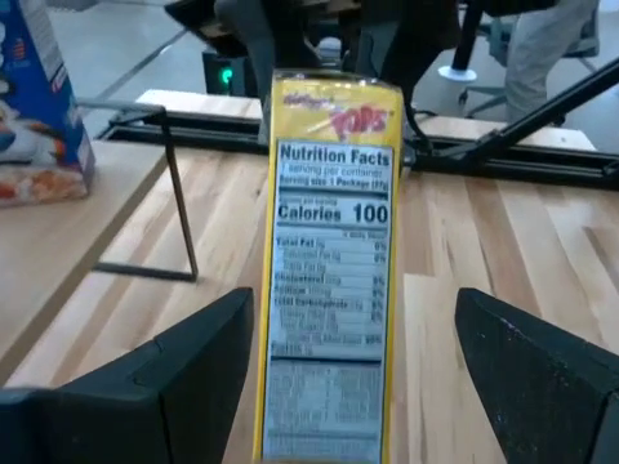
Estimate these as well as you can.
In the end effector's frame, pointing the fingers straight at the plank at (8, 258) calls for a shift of 180 millimeters left and 33 millimeters down.
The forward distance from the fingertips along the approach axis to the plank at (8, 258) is 108 millimeters.
